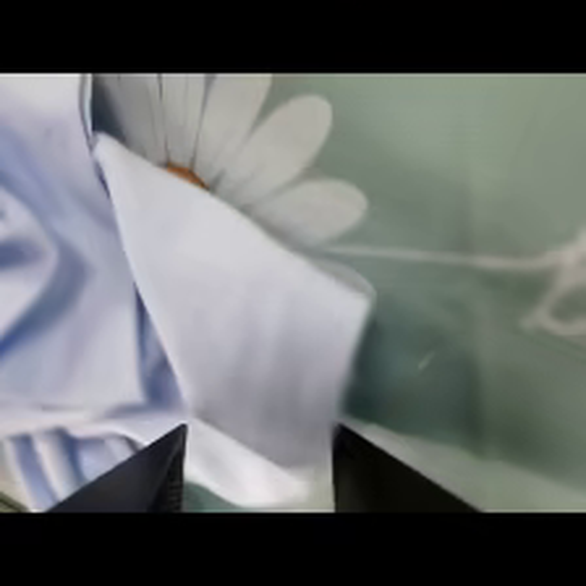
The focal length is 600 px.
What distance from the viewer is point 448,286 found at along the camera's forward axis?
0.460ft

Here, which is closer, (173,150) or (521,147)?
(521,147)

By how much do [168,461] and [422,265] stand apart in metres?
0.085

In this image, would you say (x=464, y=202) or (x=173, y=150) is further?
(x=173, y=150)

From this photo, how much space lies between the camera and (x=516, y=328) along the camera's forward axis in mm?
135

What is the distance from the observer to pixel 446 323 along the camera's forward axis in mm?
145

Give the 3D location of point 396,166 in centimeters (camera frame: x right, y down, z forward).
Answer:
(3.2, -3.6, 13.5)

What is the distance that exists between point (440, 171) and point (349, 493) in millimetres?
93

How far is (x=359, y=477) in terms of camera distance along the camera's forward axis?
16.2 cm

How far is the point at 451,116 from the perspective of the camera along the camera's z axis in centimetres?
12.2

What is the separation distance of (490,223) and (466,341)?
0.101 feet

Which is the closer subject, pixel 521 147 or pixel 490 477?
pixel 521 147

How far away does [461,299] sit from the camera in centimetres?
14.0

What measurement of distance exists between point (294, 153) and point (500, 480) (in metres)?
0.100

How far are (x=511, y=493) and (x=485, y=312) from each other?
0.173 feet

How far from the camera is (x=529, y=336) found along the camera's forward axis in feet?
0.439

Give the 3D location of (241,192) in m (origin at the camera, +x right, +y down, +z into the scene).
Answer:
(-0.003, -0.037, 0.167)

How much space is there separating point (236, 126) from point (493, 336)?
0.274 ft

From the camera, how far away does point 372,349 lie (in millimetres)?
164

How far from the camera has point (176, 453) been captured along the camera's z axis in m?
0.173

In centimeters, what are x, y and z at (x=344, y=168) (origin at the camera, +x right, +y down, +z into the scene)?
(2.1, -3.8, 14.3)
